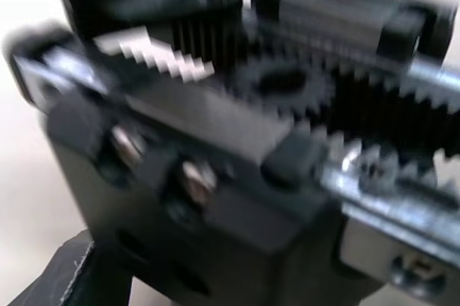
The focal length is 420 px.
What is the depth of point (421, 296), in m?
0.060
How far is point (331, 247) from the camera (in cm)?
6.3
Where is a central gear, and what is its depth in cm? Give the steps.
Location: (287, 84)
Endpoints: (240, 65), (330, 103)
Apparent size = sqrt((330 - 240)^2 + (103 - 65)^2) = 98 px
Real size: about 1.6 cm
Distance from the camera = focal length * real size / apparent size = 420 * 1.6 / 98 = 6.9 cm
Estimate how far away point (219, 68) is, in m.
0.087
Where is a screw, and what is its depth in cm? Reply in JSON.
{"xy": [200, 180], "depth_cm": 5.7}
